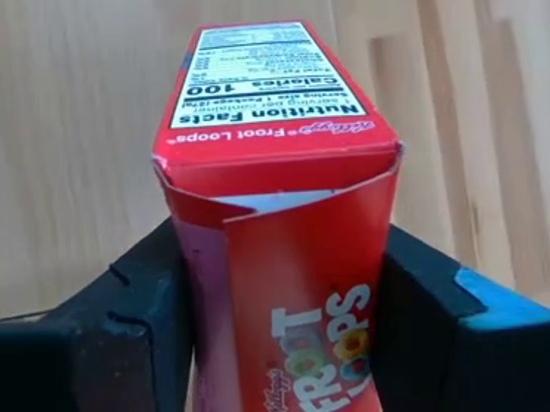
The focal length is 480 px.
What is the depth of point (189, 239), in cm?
7.8
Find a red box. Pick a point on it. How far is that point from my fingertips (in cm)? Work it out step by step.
Where the fingertips would meet: pixel (277, 229), depth ≈ 10.9 cm
Red box: pixel (275, 248), depth ≈ 7.5 cm
Ahead = object depth − fingertip depth = 7.5 − 10.9 = -3.4 cm
Right of the fingertips ≈ -0.4 cm
Down from the fingertips ≈ -0.3 cm
Distance = √(ahead² + right² + down²) = √((-3.4)² + (-0.4)² + (-0.3)²) = 3.4 cm
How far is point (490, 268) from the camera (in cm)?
39.0
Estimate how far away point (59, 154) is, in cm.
22.9
